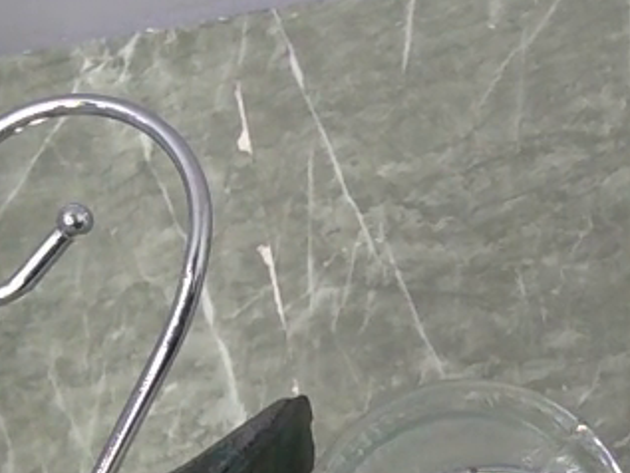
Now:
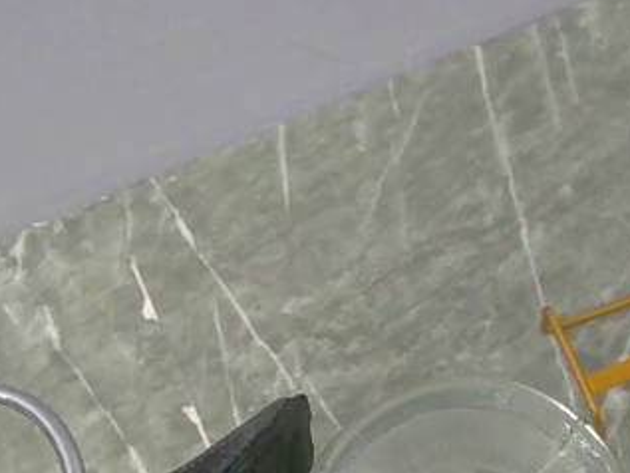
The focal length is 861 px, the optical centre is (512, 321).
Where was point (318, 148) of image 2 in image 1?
[448, 16]
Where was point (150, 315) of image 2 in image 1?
[244, 146]
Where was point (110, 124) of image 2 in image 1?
out of view
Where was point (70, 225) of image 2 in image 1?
[183, 38]
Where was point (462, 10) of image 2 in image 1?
out of view
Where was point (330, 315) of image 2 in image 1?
[425, 188]
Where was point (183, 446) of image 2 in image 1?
[252, 284]
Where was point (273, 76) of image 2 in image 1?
out of view
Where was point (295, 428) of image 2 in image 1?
on the gripper
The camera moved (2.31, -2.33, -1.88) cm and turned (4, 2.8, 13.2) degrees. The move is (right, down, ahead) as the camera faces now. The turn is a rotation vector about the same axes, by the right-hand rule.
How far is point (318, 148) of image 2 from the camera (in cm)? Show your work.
Match in image 1: (448, 16)
Lens distortion: small
Without the rotation = (448, 16) rotated by (-4, -2.8, -13.2) degrees = (347, 107)
Shift in y = 107 - 148 = -41 px
Pixels from centre = 107 - 321 = -214 px
Depth = (focal length * move down - pixels from centre * move ahead) / shift = (861 * (-2.33) - (-214) * (-1.88)) / (-41) = (-2006.13 - 402.32) / (-41) = -2408.45 / (-41) = 58.7 cm
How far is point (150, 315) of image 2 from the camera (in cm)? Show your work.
Match in image 1: (244, 146)
Lens distortion: small
Without the rotation = (244, 146) rotated by (-4, -2.8, -13.2) degrees = (174, 276)
Shift in y = 276 - 315 = -39 px
Pixels from centre = 276 - 321 = -45 px
Depth = (focal length * move down - pixels from centre * move ahead) / shift = (861 * (-2.33) - (-45) * (-1.88)) / (-39) = (-2006.13 - 84.6) / (-39) = -2090.73 / (-39) = 53.6 cm
